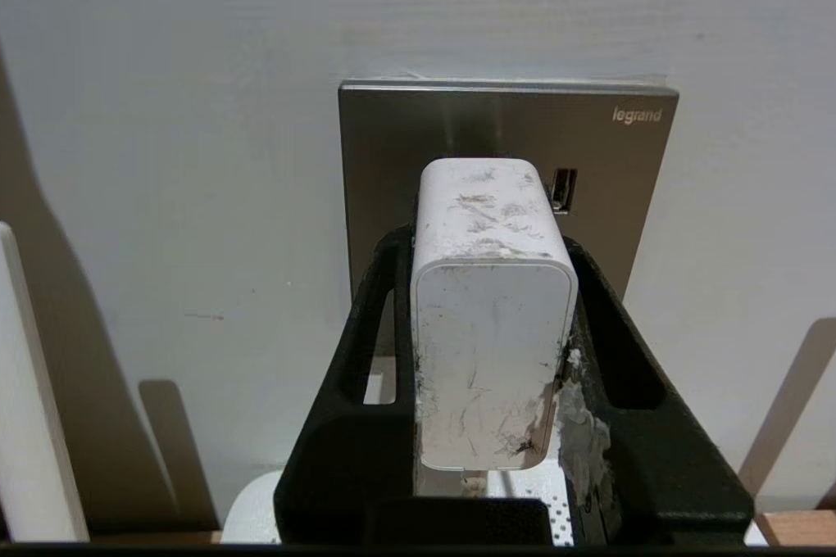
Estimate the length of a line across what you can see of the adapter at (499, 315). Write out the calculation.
Physical size ~ 3.0 cm
Opposite edges: (411, 315), (574, 315)
Apparent size = 574 - 411 = 163 px
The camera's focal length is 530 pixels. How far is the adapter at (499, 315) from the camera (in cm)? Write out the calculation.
Depth = focal length * physical size / apparent size = 530 * 3.0 / 163 = 9.8 cm
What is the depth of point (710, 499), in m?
0.066
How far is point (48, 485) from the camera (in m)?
0.116
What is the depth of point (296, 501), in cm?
6.7
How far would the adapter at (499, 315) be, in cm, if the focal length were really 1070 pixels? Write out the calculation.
Depth = focal length * physical size / apparent size = 1070 * 3.0 / 163 = 19.7 cm
